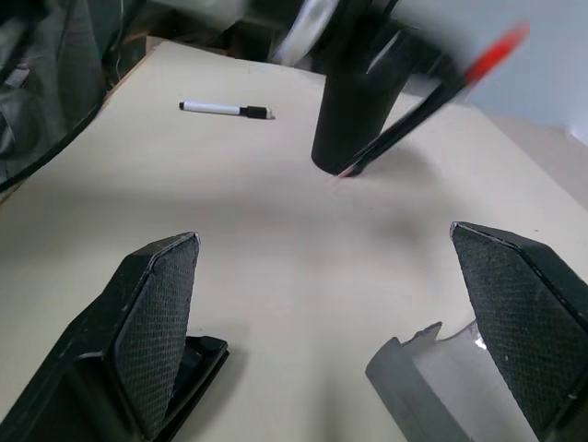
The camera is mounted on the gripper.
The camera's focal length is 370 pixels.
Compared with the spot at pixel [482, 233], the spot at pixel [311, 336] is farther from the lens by 13.1cm.
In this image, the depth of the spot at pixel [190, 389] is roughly 15.5cm.
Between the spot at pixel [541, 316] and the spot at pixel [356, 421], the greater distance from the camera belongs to the spot at pixel [356, 421].
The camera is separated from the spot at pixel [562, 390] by 6.2cm.
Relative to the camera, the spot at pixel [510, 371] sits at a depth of 7.6cm.
